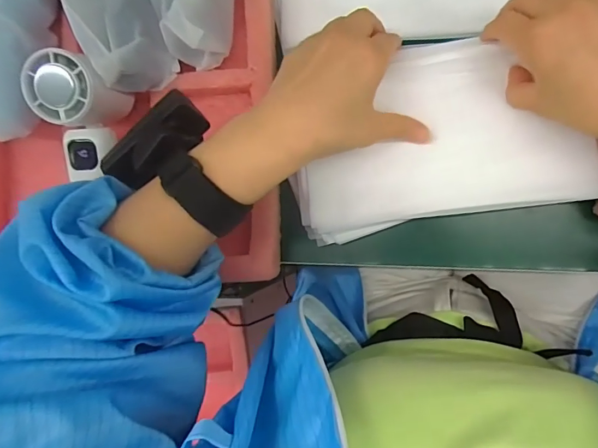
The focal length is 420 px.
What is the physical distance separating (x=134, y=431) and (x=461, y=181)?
0.899ft

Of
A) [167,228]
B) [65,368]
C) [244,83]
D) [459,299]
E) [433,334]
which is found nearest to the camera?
[65,368]

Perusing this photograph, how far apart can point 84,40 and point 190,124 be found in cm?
10.6

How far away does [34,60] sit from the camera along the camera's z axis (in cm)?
33.4

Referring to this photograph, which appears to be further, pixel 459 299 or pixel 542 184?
pixel 459 299

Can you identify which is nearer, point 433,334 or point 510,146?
point 510,146

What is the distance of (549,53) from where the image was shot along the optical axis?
0.240 meters

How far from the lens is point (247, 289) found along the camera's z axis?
840mm

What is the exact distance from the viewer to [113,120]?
0.381 metres

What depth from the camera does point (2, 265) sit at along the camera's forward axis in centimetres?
27.0

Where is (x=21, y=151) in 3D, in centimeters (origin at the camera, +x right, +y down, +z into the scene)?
(-24.4, -6.7, 41.4)

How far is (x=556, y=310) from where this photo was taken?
437 mm

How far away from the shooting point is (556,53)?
0.776 ft

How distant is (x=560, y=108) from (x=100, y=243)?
0.945ft

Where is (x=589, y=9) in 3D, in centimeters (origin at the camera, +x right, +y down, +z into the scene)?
(18.0, -13.3, 23.0)

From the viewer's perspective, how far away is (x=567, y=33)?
0.232 metres

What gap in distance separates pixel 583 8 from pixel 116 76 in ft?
1.058

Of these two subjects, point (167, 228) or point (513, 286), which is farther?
point (513, 286)

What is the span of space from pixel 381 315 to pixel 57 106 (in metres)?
0.344

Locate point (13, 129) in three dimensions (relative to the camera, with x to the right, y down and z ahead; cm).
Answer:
(-22.1, -7.7, 36.4)

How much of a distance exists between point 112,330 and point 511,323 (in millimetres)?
333

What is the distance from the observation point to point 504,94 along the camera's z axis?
0.987 ft

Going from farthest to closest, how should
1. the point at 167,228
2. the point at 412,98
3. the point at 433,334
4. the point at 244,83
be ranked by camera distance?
the point at 433,334
the point at 244,83
the point at 412,98
the point at 167,228
